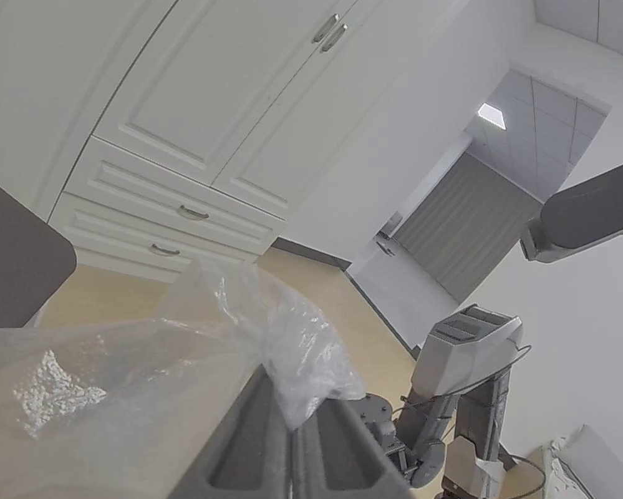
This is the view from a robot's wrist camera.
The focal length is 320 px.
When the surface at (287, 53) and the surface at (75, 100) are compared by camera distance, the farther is the surface at (287, 53).
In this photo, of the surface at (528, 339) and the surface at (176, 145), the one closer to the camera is the surface at (176, 145).
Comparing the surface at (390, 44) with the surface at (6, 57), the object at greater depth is the surface at (390, 44).
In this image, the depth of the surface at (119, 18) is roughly 0.520m.
